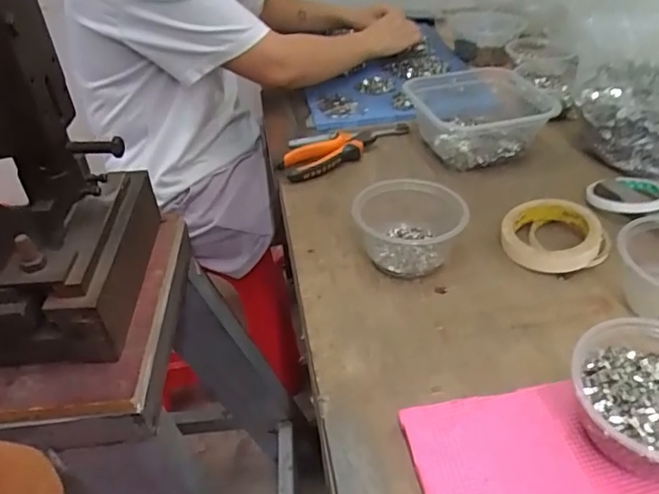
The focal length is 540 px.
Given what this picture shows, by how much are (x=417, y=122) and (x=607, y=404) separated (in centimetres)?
53.9

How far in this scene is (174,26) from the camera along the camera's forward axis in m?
0.764

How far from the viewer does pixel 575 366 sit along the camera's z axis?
38.6 centimetres

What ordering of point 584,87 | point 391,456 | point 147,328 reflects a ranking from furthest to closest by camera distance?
point 584,87, point 147,328, point 391,456

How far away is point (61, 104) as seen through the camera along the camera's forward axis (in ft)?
1.646

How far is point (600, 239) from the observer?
535 millimetres

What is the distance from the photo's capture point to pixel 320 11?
1.023 m

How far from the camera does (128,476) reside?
23.22 inches

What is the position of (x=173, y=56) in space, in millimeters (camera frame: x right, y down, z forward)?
(-232, -284, 798)

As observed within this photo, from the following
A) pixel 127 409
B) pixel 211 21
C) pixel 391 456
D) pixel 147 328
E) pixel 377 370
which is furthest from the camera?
pixel 211 21

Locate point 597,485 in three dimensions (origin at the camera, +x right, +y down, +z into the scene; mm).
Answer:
(184, 163, 371)

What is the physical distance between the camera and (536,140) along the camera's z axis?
746 millimetres

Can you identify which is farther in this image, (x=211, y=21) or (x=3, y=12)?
(x=211, y=21)

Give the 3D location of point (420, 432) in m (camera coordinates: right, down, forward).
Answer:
(0.068, 0.137, 0.402)

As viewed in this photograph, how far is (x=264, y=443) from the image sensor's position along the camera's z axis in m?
1.085

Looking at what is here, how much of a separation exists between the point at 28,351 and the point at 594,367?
49.7 cm

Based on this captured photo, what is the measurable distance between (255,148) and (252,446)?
62.5 centimetres

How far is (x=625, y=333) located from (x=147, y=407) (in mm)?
429

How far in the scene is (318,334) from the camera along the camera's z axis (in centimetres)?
49.6

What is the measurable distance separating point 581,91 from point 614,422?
0.475 m

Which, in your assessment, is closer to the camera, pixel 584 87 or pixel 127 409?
pixel 127 409

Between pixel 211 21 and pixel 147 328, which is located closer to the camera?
pixel 147 328

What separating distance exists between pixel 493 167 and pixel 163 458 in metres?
0.532
